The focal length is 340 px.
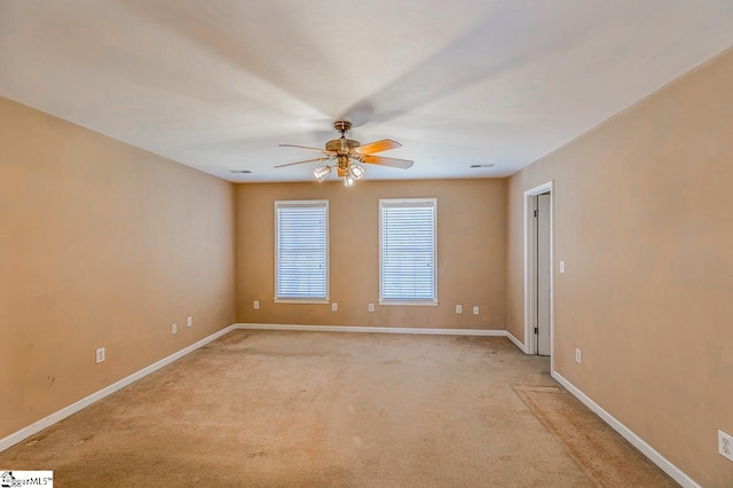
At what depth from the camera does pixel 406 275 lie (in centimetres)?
550

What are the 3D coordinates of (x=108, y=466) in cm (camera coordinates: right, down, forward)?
(-168, 145, 219)

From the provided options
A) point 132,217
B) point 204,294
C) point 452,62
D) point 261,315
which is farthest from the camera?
point 261,315

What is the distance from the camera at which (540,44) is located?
5.60 ft

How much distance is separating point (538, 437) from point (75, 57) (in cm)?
387

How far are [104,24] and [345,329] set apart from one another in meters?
4.74

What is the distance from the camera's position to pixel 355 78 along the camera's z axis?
2061 mm

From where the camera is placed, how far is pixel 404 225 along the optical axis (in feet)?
18.0

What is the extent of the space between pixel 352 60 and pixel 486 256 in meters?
4.19

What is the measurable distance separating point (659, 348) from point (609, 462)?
82 centimetres

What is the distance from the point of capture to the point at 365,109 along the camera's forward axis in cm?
252

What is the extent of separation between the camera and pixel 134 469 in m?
2.17

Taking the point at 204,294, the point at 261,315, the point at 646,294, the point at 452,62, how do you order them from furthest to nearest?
the point at 261,315
the point at 204,294
the point at 646,294
the point at 452,62

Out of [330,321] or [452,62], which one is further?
[330,321]

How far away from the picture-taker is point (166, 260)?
4074 mm

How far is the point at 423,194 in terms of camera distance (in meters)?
5.44

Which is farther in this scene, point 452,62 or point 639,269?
point 639,269

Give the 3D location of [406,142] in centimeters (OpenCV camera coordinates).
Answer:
(40, -102, 340)

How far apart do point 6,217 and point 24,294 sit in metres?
0.59

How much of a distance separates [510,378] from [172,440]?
3206mm

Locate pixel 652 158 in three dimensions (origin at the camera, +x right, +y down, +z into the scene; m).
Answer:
(1.94, -0.58, 2.29)

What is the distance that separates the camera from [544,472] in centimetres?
214
